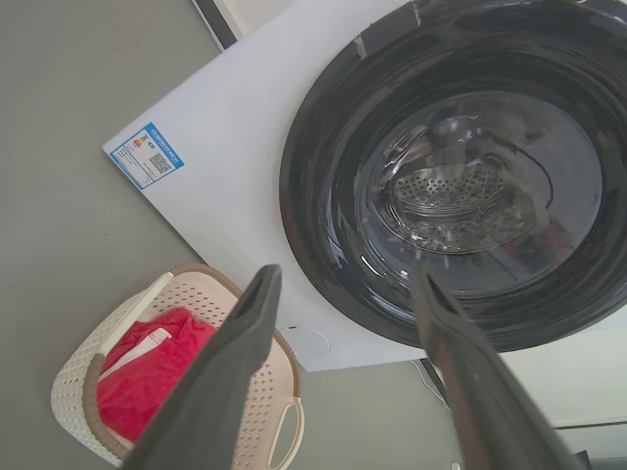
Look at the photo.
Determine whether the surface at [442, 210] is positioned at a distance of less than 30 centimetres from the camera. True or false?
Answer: false
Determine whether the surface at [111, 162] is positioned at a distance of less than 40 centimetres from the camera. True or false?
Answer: false
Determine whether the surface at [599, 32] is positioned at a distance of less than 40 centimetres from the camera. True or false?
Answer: true
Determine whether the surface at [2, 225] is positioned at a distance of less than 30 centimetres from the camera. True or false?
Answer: false
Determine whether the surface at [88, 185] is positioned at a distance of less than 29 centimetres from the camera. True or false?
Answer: false
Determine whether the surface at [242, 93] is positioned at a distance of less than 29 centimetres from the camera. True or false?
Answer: false
